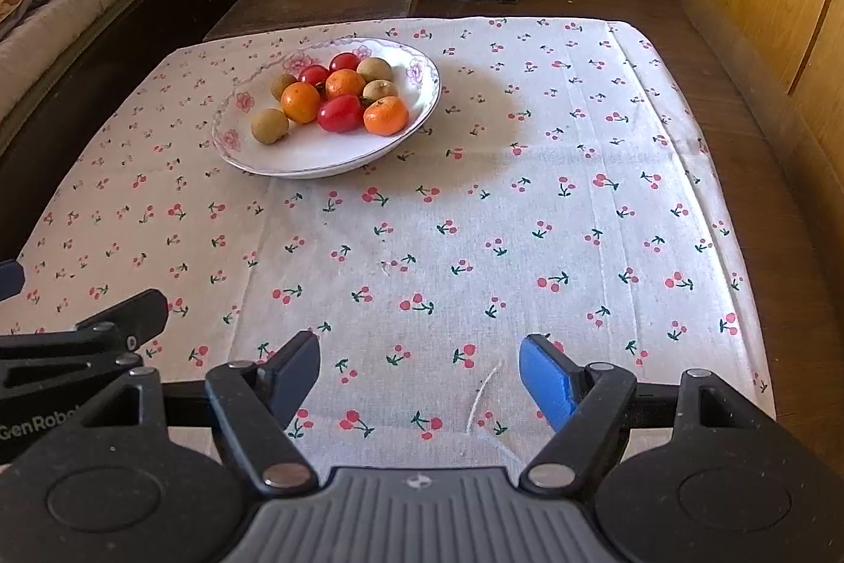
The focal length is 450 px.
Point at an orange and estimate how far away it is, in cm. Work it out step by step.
Location: (385, 115)
Opposite edges: (366, 127), (406, 106)
Size in pixels = √((406 - 366)² + (127 - 106)²) = 45 px
Physical size ≈ 3.3 cm
Distance = focal length · physical size / size in pixels = 450 · 3.3 / 45 = 33.0 cm
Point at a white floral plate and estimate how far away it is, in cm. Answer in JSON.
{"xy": [308, 153], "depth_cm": 33.9}
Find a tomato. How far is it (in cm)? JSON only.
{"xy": [341, 115], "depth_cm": 33.6}
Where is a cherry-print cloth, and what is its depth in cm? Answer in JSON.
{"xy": [557, 200], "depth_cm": 29.6}
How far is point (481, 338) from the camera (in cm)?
24.5
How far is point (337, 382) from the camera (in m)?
0.237
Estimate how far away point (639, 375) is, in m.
0.217
